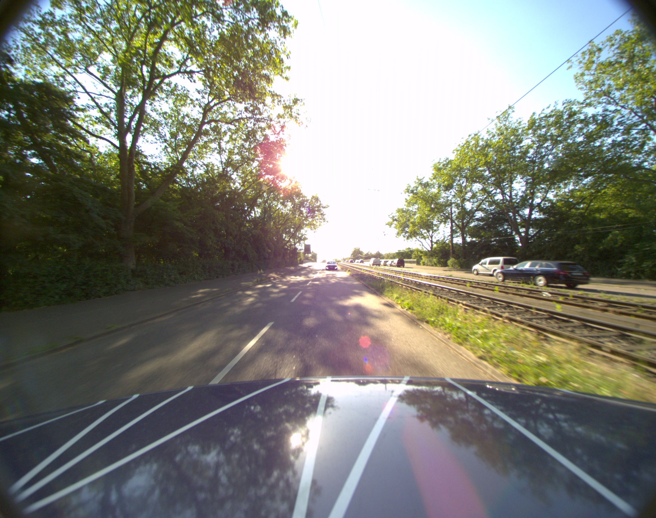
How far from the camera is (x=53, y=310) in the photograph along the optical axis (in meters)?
7.76

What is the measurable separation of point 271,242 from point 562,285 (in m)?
32.7

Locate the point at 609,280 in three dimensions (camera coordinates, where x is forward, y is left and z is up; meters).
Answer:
(9.97, -12.14, -0.81)

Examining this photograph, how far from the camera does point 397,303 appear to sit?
789 centimetres

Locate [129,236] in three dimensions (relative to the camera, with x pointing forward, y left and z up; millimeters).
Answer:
(11271, 9766, 1213)

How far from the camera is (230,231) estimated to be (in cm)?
2028

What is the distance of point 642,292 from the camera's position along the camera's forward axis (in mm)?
12338

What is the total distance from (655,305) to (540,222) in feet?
71.4

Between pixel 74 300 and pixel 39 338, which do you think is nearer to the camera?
pixel 39 338

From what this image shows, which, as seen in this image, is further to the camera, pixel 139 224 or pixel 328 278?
pixel 328 278

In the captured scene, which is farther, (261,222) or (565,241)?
(261,222)

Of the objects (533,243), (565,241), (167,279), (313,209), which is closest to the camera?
(167,279)

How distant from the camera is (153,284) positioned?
39.8 feet

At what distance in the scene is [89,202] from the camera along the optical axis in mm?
9037

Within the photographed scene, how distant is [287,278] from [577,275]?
19.1m

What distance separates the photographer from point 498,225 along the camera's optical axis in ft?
91.0

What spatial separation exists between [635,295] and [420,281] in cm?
992

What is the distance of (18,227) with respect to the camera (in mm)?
6976

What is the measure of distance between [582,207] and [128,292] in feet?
141

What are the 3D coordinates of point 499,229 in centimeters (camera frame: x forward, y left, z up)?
(2843, -2107, 393)

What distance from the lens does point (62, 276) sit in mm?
8081

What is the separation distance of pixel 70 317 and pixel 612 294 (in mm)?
22278

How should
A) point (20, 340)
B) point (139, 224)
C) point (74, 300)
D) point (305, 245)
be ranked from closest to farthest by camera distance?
point (20, 340) → point (74, 300) → point (139, 224) → point (305, 245)
